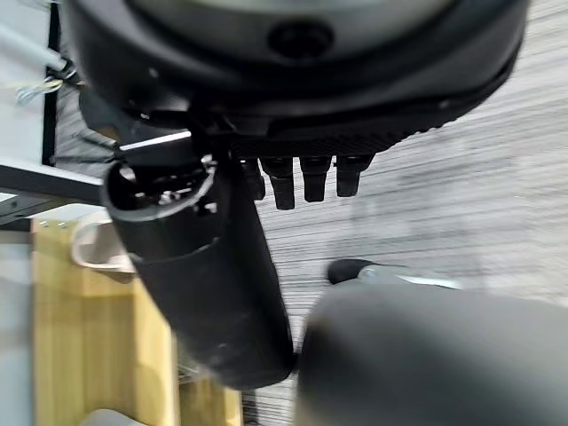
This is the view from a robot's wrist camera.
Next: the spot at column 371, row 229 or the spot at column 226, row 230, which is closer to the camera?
the spot at column 226, row 230
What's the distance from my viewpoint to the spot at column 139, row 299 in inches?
~16.8 inches
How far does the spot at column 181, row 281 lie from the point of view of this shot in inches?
~2.5 inches
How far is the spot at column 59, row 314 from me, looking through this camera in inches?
~18.7 inches
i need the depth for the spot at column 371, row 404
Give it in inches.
~3.2 inches
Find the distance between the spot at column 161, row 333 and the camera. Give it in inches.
~16.0 inches
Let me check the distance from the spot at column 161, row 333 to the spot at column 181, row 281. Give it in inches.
~16.1 inches
